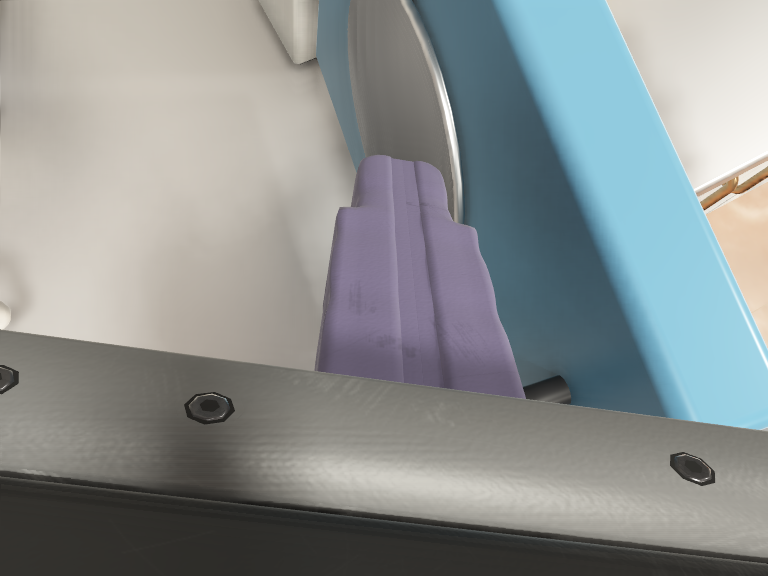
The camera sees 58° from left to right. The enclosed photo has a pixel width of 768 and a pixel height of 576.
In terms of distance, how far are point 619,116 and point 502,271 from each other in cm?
6.6

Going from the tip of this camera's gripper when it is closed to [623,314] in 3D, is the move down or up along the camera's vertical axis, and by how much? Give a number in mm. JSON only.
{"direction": "down", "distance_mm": 29}

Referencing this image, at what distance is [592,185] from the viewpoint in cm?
15.9

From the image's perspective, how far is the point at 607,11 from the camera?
0.17 metres

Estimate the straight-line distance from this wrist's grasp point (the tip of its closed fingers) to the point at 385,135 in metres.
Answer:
0.11

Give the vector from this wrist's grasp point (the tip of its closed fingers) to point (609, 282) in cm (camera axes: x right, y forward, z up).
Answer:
(4.9, -2.7, -2.2)

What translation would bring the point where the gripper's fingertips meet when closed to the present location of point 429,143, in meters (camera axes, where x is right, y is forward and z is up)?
(0.013, 0.053, 0.026)

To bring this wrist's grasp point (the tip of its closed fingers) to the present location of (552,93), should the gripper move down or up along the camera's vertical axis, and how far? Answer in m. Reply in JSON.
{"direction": "up", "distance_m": 0.023}

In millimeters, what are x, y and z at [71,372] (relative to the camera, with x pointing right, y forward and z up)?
(-31, 70, -8)

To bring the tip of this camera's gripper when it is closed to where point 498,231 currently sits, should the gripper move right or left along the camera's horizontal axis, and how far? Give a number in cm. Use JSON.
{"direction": "right", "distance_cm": 3.2}

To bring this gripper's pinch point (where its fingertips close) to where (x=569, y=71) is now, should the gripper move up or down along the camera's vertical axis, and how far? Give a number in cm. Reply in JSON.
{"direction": "up", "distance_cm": 2.9}

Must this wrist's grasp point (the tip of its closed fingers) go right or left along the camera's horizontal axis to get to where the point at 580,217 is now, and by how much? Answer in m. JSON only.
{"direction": "right", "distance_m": 0.043}

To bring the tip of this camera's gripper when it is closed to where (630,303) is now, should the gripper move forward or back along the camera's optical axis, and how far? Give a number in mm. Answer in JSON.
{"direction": "back", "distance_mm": 30}

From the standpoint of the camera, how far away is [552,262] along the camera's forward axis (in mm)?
182

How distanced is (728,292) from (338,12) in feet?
0.76

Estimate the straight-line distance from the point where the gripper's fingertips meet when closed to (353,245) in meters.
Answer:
0.06

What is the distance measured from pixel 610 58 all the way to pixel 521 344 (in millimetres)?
90

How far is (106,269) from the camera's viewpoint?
1.318 ft

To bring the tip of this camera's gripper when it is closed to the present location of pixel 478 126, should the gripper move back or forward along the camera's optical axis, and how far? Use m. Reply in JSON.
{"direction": "forward", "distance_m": 0.019}

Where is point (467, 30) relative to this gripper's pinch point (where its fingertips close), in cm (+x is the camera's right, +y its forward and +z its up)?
(2.1, 0.8, 4.8)
